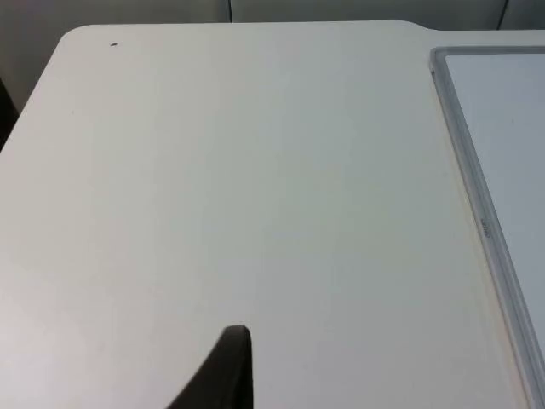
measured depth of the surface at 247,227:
50 centimetres
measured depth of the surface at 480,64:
65 centimetres
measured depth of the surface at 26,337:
43 centimetres
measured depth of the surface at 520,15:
76 centimetres
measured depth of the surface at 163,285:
45 centimetres
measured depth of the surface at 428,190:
52 centimetres
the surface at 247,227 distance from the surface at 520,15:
55 centimetres
